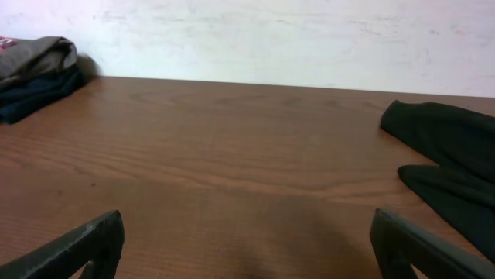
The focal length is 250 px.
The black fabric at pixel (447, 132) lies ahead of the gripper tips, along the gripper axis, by 294 millimeters.
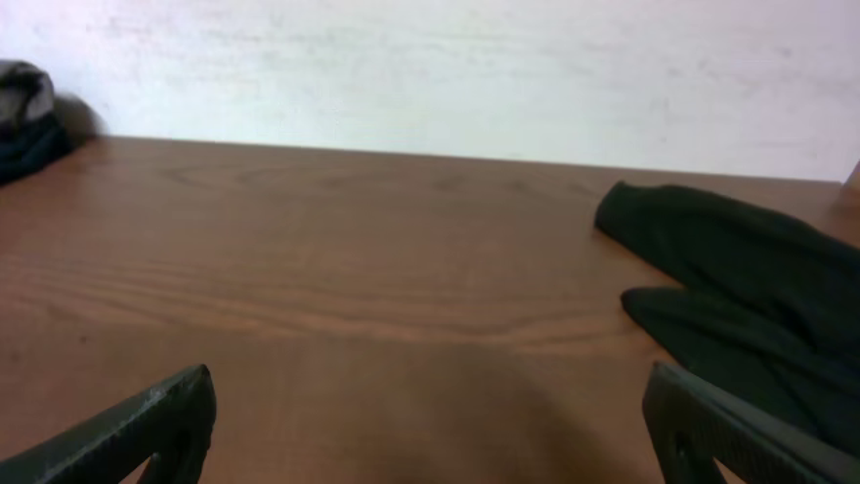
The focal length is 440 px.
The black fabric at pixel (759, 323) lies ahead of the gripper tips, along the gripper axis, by 208 millimeters.
